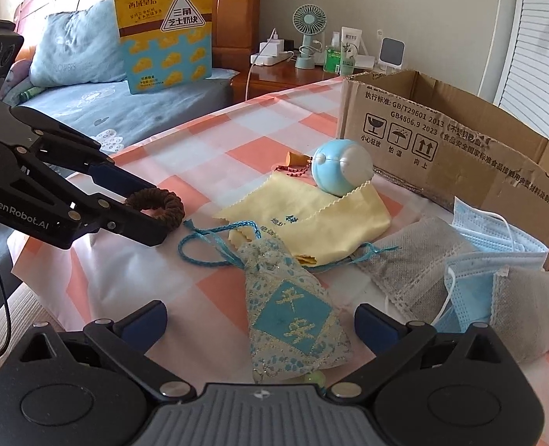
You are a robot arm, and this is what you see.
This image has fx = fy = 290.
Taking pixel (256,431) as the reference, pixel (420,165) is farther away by 7 inches.
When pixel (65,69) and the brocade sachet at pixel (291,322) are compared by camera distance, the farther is pixel (65,69).
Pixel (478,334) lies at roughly 3 inches from the camera.
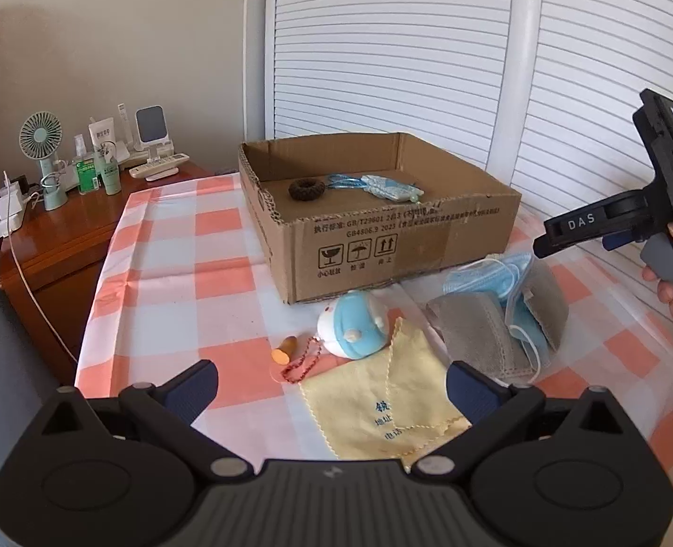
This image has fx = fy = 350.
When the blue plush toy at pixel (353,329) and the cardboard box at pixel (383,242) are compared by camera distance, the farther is the cardboard box.
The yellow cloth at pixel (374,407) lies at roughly 8 inches from the camera.
